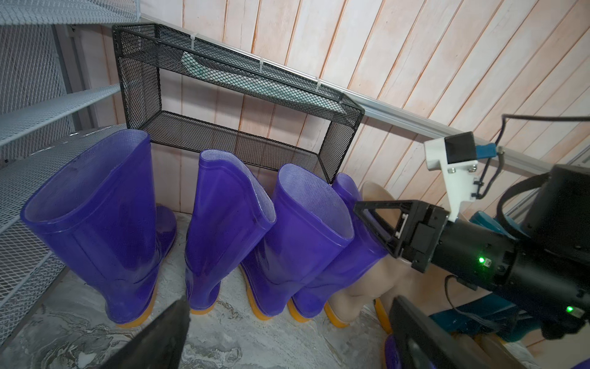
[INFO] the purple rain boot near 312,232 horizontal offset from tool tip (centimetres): right 3.0
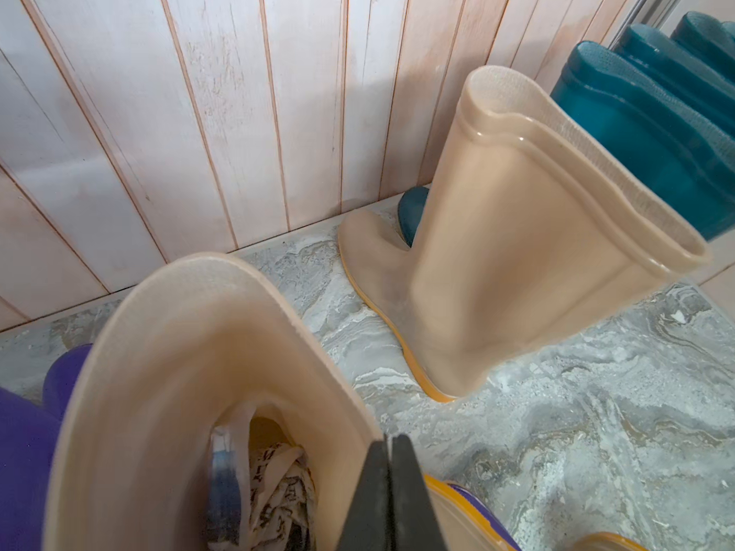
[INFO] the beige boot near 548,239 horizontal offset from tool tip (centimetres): right 9.0
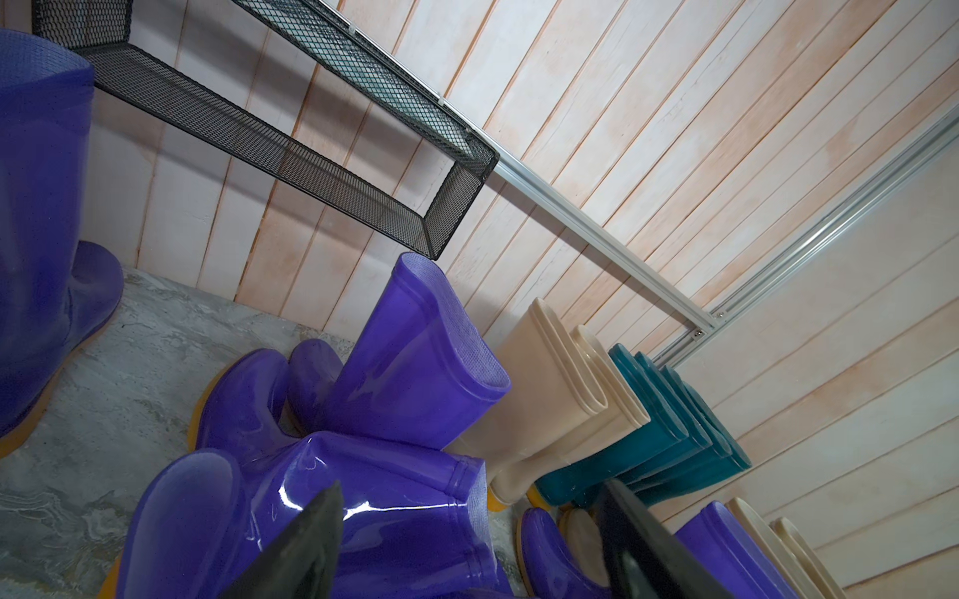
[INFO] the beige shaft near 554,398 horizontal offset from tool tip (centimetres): right 9.4
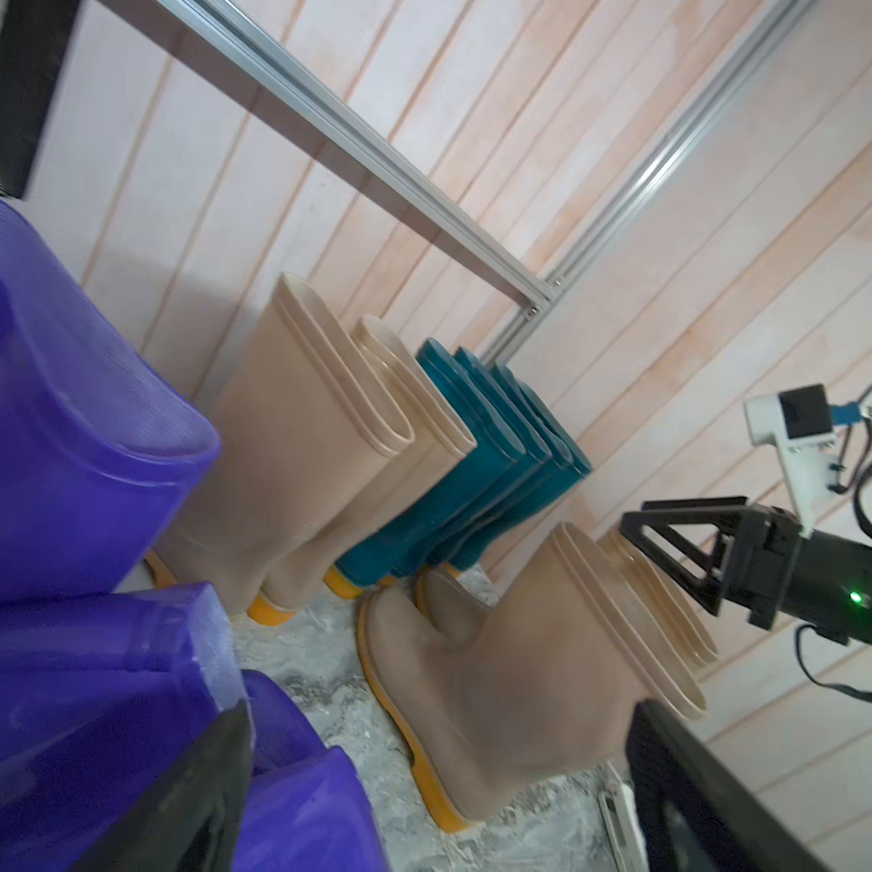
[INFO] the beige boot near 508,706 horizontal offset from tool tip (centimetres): right 6.3
